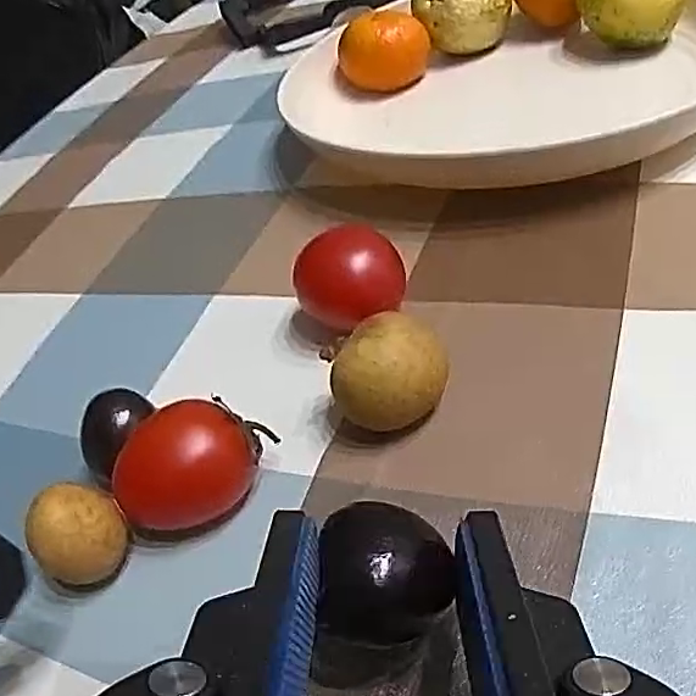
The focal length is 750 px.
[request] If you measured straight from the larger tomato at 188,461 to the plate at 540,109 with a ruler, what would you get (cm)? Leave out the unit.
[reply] 20.3
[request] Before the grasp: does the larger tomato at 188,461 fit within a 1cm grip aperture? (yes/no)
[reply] no
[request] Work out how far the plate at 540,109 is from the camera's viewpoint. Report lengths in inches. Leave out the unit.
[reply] 11.2
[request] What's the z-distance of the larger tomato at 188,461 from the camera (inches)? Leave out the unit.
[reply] 6.4
